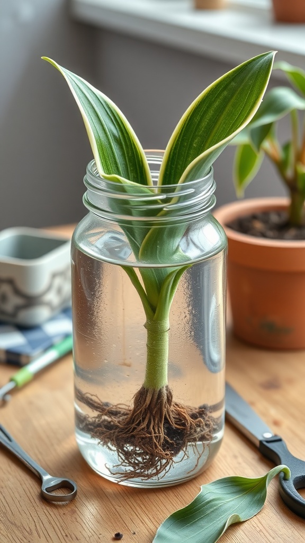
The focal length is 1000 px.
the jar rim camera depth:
21.4in.
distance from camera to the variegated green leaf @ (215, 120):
21.9in.
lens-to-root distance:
22.7in.
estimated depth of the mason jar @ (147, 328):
22.7in.
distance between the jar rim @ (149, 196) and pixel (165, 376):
4.2in.
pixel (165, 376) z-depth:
22.8in.
